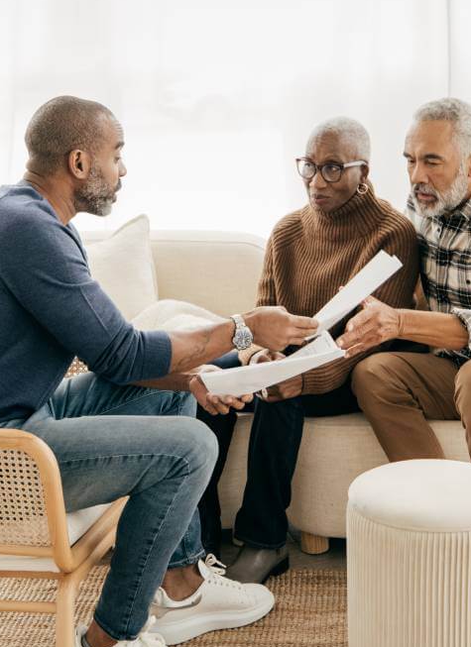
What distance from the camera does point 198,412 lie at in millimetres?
2550

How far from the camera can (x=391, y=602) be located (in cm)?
183

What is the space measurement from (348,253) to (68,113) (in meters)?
0.91

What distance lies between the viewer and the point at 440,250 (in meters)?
2.53

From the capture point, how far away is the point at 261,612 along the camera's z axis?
2.31 metres

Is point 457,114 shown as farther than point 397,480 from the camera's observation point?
Yes

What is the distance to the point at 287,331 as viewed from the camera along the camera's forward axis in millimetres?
2083

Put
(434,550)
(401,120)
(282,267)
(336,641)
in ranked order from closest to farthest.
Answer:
(434,550), (336,641), (282,267), (401,120)

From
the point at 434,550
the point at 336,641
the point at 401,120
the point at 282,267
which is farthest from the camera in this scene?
the point at 401,120

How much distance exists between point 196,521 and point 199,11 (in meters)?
2.09

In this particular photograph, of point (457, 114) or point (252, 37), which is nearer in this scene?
point (457, 114)

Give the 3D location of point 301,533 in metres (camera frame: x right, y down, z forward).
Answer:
(0.18, 0.56, 2.67)

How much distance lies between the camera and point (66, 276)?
1.80m

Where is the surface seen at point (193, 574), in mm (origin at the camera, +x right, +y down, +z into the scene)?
(-94, 563, 2273)

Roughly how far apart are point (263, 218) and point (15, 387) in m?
2.05

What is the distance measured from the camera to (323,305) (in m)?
2.59

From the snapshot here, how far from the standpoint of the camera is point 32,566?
5.72 ft

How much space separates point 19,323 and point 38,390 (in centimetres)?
14

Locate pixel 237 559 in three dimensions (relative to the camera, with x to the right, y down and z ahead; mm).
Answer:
(5, 582, 2493)

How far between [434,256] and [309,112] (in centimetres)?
128

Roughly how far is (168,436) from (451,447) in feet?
3.05

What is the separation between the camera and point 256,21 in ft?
11.8

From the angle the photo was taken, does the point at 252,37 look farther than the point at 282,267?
Yes
